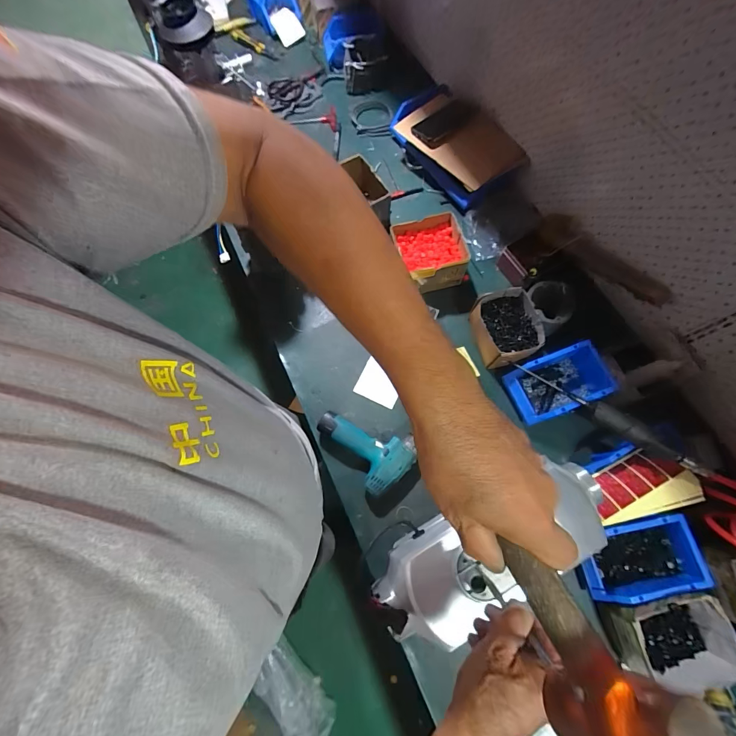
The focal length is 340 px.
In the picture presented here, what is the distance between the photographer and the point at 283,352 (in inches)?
31.33

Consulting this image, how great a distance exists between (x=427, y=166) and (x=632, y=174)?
0.463 meters

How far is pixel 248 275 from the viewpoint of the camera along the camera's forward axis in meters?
0.868

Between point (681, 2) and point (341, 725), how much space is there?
185.4 cm

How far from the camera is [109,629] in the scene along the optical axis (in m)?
0.146

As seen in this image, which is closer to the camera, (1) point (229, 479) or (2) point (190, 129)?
(2) point (190, 129)

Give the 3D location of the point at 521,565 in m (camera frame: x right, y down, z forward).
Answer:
(0.104, 0.133, 0.232)

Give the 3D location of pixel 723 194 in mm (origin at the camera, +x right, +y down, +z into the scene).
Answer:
(546, -266, 528)

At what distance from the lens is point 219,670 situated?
7.57 inches

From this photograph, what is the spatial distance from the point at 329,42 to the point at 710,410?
1396 mm

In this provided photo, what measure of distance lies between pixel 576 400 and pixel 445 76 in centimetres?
104.4

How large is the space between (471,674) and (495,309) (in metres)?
0.623

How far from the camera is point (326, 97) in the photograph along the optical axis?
1030 millimetres

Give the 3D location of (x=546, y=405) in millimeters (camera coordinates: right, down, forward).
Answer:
(384, 80, 741)

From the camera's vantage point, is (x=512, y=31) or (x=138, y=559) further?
(x=512, y=31)

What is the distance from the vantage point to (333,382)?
77.6cm

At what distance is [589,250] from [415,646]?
87.0cm

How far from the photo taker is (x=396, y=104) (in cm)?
103.7

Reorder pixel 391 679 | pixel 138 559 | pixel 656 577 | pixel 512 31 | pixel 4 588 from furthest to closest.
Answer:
1. pixel 391 679
2. pixel 512 31
3. pixel 656 577
4. pixel 138 559
5. pixel 4 588

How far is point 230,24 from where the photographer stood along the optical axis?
1.149 metres

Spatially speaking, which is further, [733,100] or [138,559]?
[733,100]

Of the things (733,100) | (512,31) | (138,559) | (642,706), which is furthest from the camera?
(512,31)

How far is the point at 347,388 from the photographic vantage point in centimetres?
76.9
